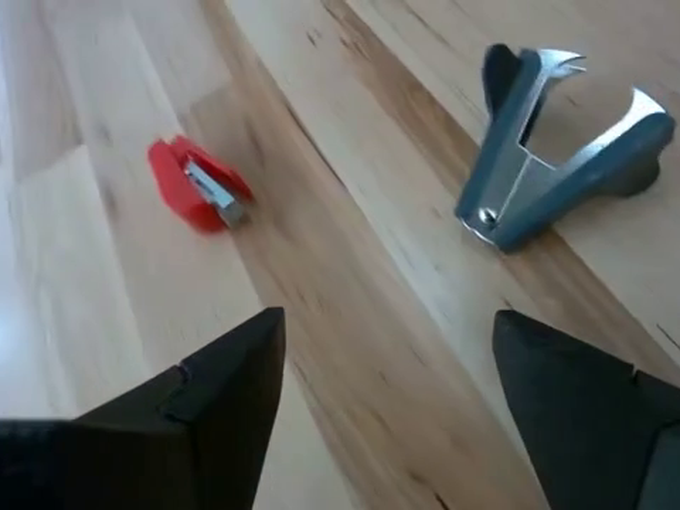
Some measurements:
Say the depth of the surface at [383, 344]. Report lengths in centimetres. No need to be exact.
approx. 13 cm

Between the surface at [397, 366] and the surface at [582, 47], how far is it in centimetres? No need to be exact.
approx. 12 cm

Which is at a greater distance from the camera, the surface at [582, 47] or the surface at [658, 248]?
the surface at [582, 47]

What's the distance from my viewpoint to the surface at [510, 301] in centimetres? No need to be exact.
approx. 13 cm

